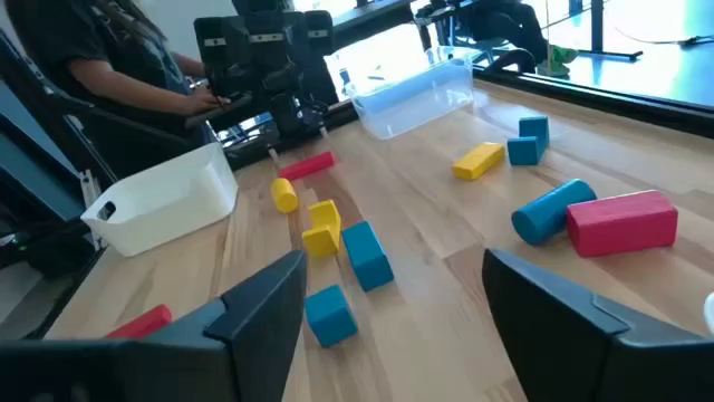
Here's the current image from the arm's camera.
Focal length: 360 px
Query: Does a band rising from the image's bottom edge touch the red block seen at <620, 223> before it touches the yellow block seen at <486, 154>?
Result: Yes
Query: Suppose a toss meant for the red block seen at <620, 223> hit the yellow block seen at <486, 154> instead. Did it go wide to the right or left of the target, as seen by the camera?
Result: Left
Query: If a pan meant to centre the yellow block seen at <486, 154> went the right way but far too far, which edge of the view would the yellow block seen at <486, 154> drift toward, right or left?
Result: Left
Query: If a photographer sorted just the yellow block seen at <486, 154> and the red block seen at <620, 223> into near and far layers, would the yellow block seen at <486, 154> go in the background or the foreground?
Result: The background
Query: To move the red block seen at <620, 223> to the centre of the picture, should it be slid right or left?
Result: Left
